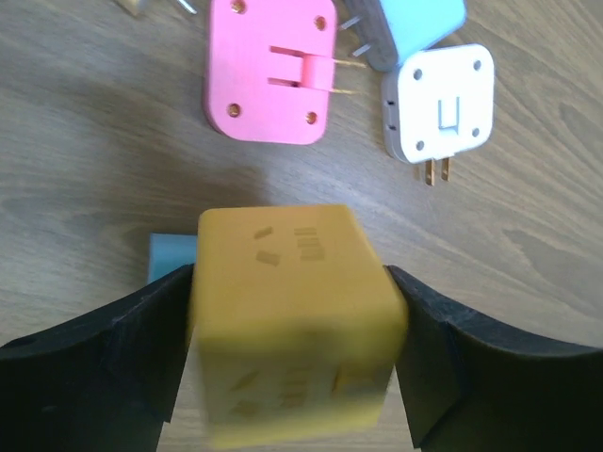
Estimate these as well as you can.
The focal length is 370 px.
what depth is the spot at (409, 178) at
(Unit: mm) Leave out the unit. 221
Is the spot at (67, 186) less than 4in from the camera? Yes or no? No
